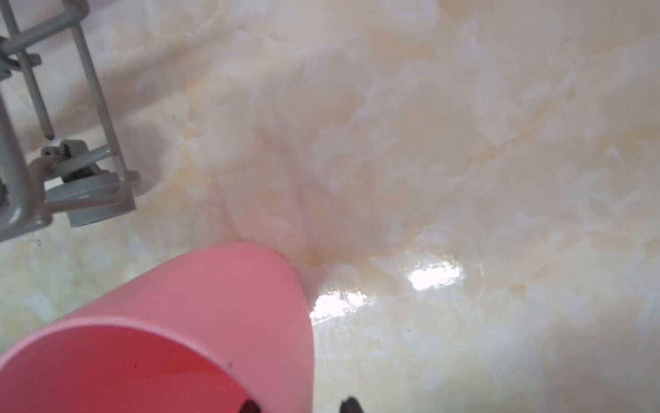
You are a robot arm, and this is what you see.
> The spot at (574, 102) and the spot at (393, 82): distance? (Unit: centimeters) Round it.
Around 7 centimeters
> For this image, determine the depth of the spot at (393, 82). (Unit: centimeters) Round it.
Around 16 centimeters
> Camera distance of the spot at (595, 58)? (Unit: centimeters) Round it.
Around 15 centimeters
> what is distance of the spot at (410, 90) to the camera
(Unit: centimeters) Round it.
Around 16 centimeters
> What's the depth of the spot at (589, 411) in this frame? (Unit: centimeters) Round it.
Around 17 centimeters
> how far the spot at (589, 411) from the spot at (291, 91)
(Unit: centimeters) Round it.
Around 20 centimeters
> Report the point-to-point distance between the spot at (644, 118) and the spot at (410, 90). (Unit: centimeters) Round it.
Around 9 centimeters
